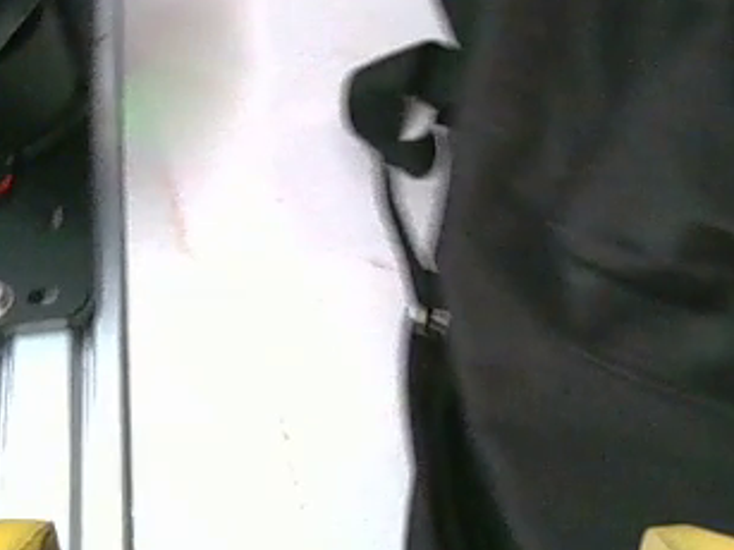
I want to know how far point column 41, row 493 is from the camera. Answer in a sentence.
It's 31.6 cm away.

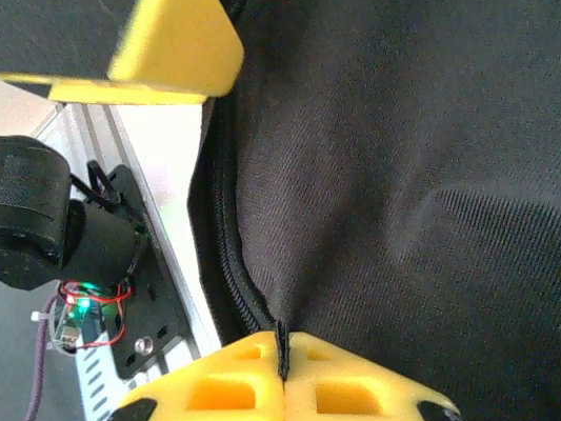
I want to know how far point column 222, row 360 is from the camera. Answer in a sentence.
It's 7.7 cm away.

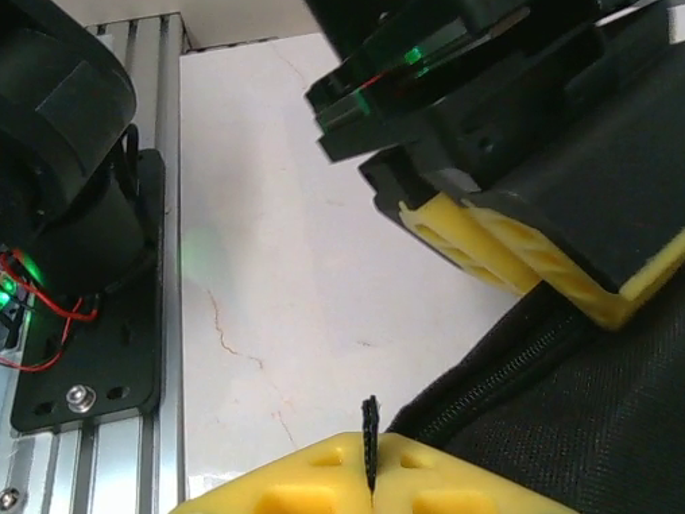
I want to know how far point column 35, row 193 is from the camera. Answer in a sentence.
It's 21.9 cm away.

